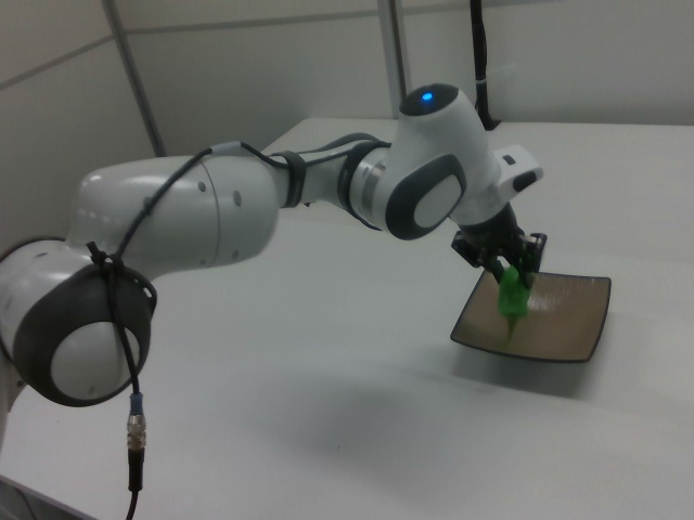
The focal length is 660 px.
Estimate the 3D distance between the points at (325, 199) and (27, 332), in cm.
41.0
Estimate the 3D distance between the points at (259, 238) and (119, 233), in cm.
13.2
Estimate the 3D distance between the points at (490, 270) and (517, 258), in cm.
5.9
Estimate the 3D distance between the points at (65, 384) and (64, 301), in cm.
6.4
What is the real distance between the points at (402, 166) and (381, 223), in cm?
7.1
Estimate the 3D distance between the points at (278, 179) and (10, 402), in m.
0.35
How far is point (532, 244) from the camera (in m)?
0.88
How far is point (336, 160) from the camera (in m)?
0.80
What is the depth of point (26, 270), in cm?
55.9
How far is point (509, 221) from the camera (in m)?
0.86
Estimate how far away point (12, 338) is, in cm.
52.1
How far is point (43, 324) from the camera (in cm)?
49.9
